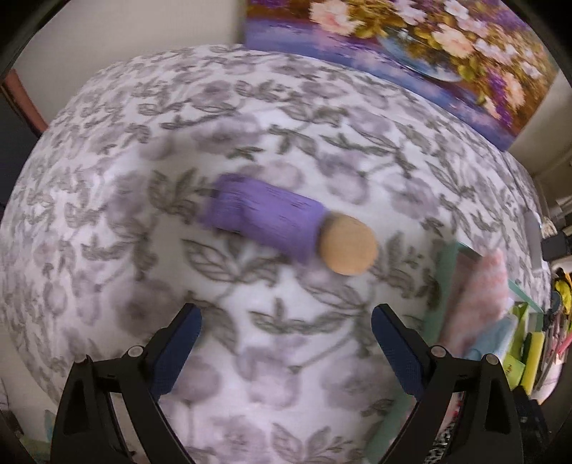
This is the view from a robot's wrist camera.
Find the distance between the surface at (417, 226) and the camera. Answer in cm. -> around 20.0cm
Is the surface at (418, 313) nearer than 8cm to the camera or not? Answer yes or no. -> no
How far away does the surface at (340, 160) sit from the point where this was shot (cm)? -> around 21.3cm
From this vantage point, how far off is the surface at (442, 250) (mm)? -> around 187mm
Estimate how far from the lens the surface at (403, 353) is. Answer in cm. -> around 7.5cm
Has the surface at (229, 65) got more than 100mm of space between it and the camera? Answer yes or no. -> yes
